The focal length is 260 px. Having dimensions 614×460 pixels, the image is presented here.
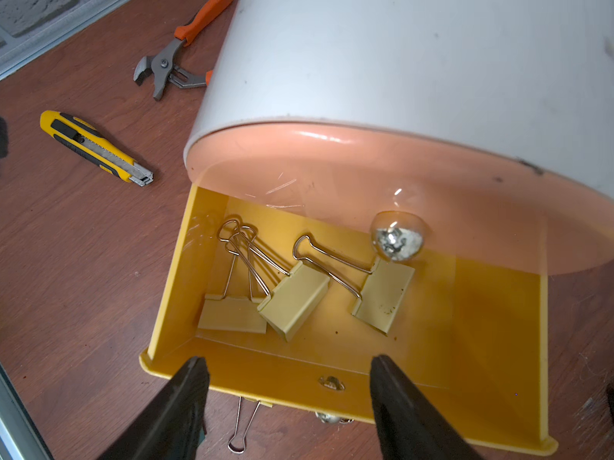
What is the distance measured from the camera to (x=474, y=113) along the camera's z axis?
0.073m

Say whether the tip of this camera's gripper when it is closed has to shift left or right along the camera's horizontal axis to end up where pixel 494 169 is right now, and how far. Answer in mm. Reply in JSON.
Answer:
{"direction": "right", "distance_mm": 57}

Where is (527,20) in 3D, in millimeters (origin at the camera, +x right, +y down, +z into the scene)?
(65, -58, 80)

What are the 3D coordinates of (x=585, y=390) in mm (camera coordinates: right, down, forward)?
(340, 183, 341)

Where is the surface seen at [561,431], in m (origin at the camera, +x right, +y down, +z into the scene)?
(0.301, 0.224, 0.329)

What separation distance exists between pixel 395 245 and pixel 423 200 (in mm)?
22

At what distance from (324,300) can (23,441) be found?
35.1cm

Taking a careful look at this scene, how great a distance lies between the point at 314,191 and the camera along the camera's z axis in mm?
100

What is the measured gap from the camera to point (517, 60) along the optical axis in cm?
7.8

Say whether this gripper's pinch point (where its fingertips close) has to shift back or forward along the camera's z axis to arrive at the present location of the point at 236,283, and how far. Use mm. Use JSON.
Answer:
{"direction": "forward", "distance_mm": 174}

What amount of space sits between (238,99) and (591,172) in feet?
0.348

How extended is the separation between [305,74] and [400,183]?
4.2 centimetres

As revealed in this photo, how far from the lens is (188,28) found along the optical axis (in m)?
0.324

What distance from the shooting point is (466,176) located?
76 mm

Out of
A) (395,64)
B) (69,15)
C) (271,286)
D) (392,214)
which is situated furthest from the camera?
(69,15)

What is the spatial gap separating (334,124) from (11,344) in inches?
16.25

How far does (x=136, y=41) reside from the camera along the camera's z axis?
0.326 metres

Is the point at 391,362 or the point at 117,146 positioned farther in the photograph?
the point at 117,146

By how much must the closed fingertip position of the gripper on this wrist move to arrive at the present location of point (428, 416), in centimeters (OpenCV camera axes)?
(3.7, -0.4, -2.5)

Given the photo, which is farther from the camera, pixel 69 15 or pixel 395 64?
pixel 69 15

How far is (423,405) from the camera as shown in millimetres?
74

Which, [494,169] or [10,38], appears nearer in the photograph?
[494,169]

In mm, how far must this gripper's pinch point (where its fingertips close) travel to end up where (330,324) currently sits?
181

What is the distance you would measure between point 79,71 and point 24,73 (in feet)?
0.221

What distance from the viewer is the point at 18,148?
290 millimetres

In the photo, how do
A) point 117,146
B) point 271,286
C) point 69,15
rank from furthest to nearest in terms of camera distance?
1. point 69,15
2. point 117,146
3. point 271,286

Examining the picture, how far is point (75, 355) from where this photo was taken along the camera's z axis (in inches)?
10.76
